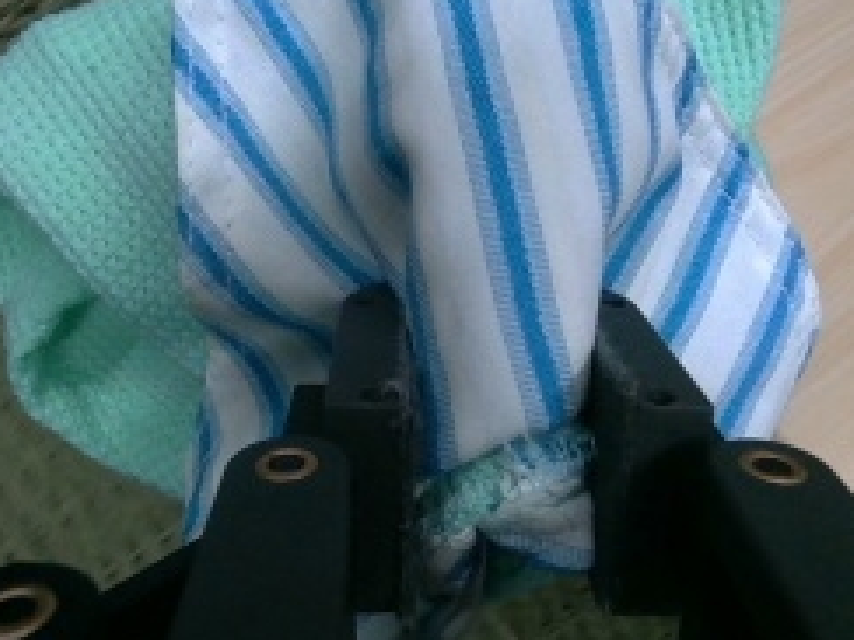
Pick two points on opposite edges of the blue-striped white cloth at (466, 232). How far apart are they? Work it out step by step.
Actual size ≈ 8.4 cm
Endpoints: (184, 242), (789, 222)
Size in the image = sqrt((789 - 184)^2 + (242 - 222)^2) = 605 px
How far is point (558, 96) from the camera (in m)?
0.086
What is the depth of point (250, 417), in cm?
11.6
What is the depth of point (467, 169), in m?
0.085
